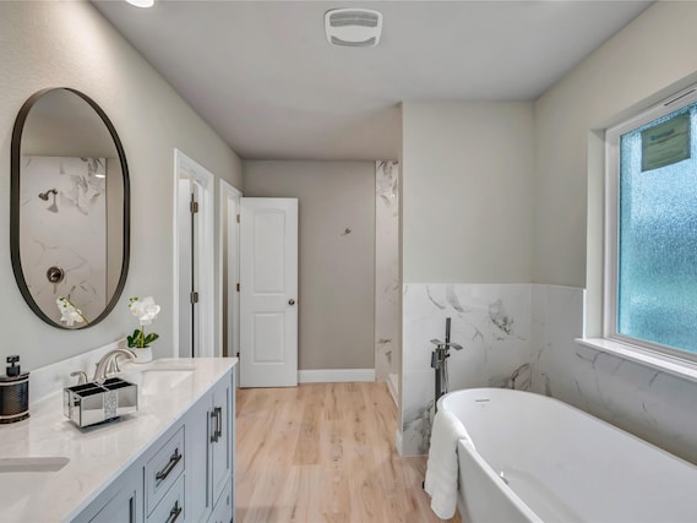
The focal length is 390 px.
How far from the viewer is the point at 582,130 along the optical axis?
2.21 m

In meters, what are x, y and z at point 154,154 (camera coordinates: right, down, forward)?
(-1.12, -0.62, 2.29)

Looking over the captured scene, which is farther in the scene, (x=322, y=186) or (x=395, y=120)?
(x=322, y=186)

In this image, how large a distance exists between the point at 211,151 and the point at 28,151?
79.6 inches

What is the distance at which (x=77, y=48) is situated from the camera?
5.46 feet

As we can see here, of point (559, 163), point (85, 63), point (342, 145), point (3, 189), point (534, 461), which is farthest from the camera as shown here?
point (342, 145)

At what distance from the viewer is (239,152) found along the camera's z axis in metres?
4.14

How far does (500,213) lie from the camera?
9.12 feet

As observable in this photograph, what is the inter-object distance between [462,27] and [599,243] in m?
1.39

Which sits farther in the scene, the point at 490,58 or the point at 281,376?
the point at 281,376

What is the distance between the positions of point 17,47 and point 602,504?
9.37 ft

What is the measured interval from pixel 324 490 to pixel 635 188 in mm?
2487

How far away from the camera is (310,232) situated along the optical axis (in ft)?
14.6

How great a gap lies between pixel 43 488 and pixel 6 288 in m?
0.75

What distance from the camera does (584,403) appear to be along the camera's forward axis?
2.14 meters

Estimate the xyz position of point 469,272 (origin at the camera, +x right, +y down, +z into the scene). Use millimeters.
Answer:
(886, 80, 2776)

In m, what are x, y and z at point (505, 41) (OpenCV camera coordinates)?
(0.83, -1.16, 2.00)

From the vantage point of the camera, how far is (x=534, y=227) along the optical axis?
276cm

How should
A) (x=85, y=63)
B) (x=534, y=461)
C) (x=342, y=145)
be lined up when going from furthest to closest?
(x=342, y=145) → (x=534, y=461) → (x=85, y=63)

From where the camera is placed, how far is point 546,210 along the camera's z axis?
259cm

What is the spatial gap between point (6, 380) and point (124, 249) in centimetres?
83

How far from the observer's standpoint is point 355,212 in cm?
446

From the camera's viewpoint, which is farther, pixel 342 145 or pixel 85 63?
pixel 342 145
